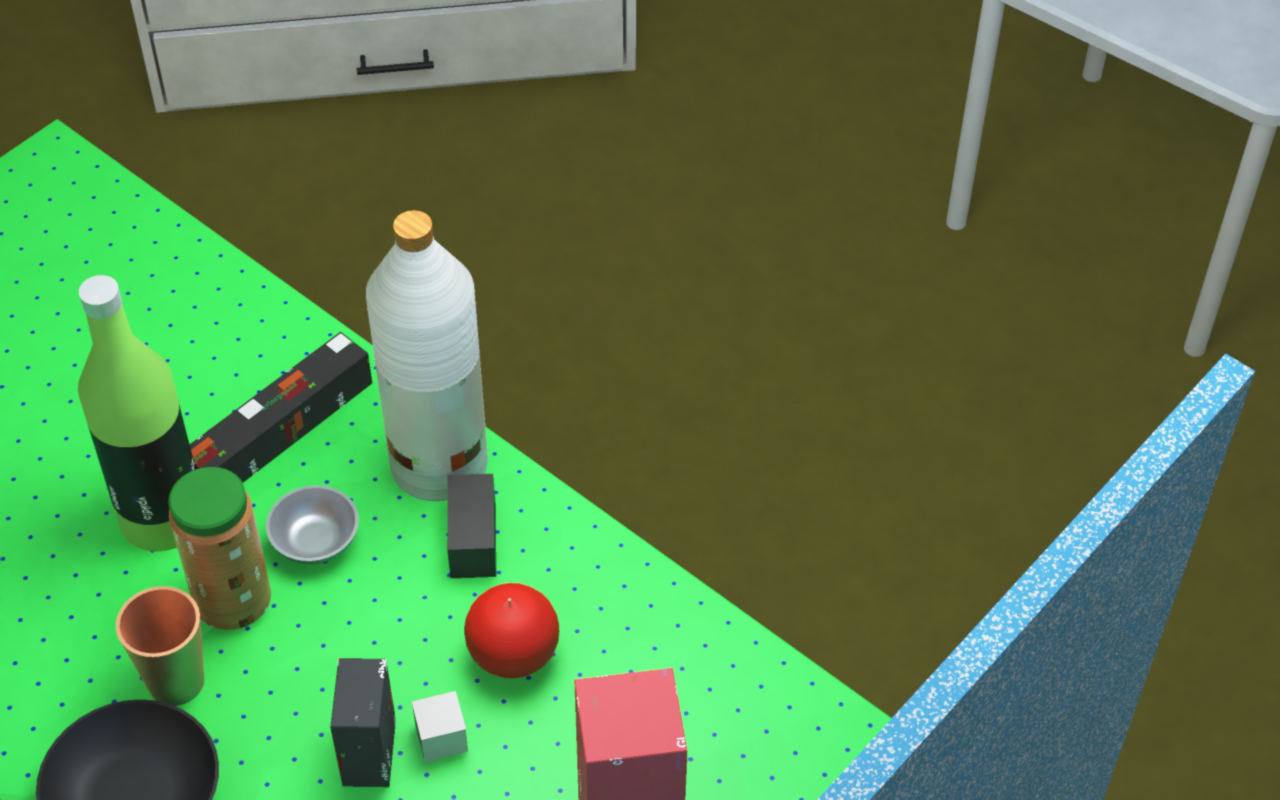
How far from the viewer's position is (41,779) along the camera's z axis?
5.742 feet

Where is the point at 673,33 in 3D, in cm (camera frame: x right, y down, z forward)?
(5.1, -55.9, 337.5)

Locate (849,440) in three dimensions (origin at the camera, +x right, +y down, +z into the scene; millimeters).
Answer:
(274, 53, 2892)

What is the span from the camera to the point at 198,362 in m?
2.051

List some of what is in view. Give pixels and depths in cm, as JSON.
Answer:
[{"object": "cube", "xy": [440, 726], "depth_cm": 177.2}, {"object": "cup", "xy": [160, 633], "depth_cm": 182.1}]

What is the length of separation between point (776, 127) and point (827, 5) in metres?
0.281

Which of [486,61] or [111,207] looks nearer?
[111,207]

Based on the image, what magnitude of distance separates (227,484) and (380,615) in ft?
0.625

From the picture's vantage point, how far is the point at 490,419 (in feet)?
9.550

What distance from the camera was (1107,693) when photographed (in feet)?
4.815

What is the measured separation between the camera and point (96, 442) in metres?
1.816

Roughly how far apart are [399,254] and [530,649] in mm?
336

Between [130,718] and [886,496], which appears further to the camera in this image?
[886,496]

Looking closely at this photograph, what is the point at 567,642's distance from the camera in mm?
1864

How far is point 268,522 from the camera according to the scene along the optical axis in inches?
75.04

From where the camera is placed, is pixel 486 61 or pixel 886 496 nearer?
pixel 886 496

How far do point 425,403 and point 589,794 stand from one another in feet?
1.282

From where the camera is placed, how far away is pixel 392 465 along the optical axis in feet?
6.395
